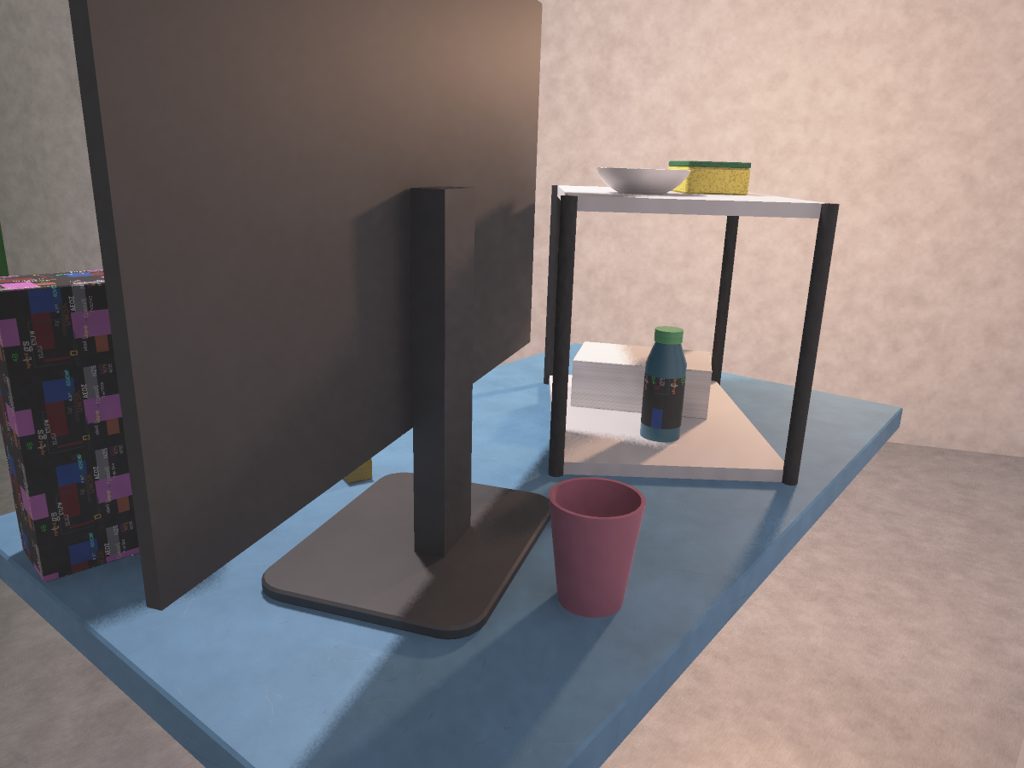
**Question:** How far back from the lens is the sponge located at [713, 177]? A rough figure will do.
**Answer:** Roughly 0.80 m from the viewpoint.

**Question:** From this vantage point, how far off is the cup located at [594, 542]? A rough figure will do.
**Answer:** Estimated at 0.49 m.

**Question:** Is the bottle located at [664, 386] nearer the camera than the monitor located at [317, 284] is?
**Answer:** No.

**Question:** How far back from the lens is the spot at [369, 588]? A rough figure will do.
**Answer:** 0.52 m.

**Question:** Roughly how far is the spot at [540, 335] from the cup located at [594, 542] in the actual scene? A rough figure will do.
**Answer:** They're about 2.68 m apart.

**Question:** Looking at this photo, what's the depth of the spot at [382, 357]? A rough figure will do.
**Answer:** 0.49 m, roughly.

